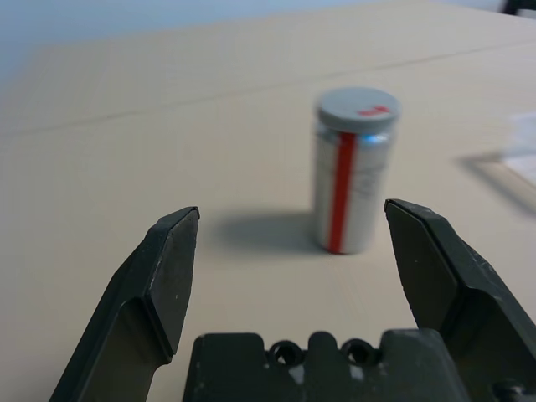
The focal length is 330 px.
Input: From this photo, how wide is the round grey cap (millimeters)? Number only.
Output: 46
Input: Estimate the distance between the camera and the round grey cap. I need it in millimeters. Number only.
Output: 187
